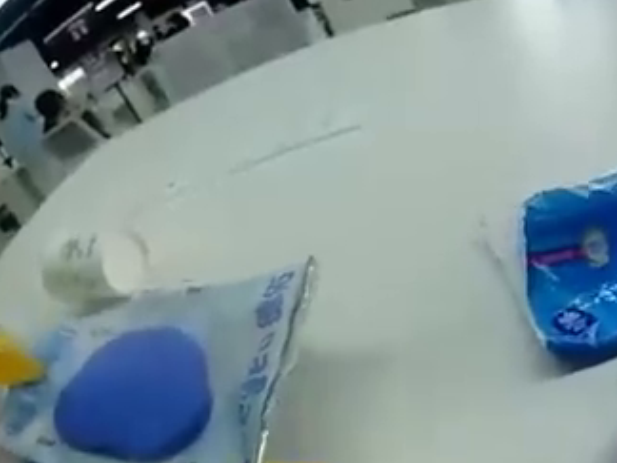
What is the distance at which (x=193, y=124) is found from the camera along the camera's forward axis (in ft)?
2.296

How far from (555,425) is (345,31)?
10.162 ft

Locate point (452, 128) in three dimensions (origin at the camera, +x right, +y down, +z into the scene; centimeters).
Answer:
(12.5, -9.0, 32.5)

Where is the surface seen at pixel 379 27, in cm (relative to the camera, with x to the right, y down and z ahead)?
(17.5, -46.5, 82.8)

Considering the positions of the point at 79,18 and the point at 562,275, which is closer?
the point at 562,275

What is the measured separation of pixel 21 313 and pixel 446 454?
0.466 meters

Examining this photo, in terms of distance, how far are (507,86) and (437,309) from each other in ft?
0.946

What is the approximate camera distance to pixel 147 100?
11.473 feet

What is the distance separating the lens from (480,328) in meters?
0.169

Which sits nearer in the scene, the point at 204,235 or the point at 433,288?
the point at 433,288

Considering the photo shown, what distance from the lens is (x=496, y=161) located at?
26.5 centimetres

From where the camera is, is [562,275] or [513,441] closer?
[513,441]

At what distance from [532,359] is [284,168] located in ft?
0.931

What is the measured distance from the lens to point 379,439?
0.474 ft

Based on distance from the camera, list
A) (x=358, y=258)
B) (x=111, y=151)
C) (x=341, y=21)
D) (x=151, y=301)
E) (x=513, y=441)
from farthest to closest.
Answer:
1. (x=341, y=21)
2. (x=111, y=151)
3. (x=358, y=258)
4. (x=151, y=301)
5. (x=513, y=441)

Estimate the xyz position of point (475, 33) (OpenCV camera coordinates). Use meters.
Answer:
(0.271, -0.317, 0.546)

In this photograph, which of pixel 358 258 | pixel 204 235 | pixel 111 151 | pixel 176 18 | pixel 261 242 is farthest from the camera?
pixel 176 18

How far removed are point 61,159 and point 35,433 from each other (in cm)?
297.9

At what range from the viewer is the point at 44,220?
0.688 metres

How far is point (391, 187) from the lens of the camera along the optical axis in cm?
28.7

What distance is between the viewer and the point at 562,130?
0.265 meters

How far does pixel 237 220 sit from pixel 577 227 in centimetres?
25.7

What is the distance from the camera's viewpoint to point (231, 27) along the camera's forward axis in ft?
3.563
